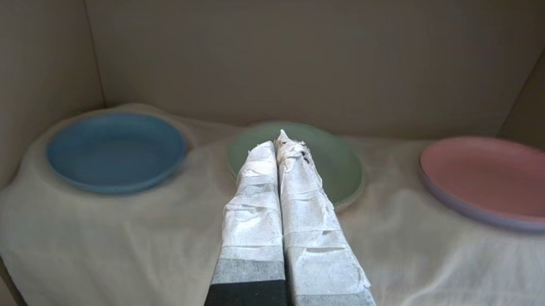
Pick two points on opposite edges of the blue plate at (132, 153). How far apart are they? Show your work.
Real span ≈ 19.0 cm
Edges: (47, 153), (185, 153)
Span in the image = 185 - 47 = 138 px
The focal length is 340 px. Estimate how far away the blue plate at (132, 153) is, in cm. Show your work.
Depth = focal length · real span / span in the image = 340 · 19.0 / 138 = 46.8 cm
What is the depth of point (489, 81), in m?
0.57
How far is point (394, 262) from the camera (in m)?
0.38
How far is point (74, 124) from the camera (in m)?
0.52
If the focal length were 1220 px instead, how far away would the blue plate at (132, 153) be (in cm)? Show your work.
Depth = focal length · real span / span in the image = 1220 · 19.0 / 138 = 168.0 cm
